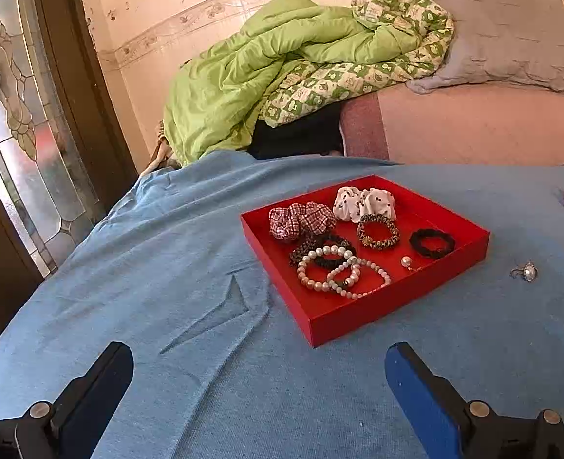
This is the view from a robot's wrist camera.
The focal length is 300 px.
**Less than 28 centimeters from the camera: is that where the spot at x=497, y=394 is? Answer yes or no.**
Yes

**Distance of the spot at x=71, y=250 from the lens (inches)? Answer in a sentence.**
The spot at x=71, y=250 lies at roughly 33.6 inches from the camera.

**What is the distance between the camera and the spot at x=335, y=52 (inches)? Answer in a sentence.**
The spot at x=335, y=52 appears at a camera distance of 24.9 inches.

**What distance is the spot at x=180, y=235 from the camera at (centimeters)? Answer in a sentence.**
The estimated depth of the spot at x=180, y=235 from the camera is 45.5 centimeters.

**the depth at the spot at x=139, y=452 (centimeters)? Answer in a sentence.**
In this image, the depth of the spot at x=139, y=452 is roughly 16.0 centimeters.

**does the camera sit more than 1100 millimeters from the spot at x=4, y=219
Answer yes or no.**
No

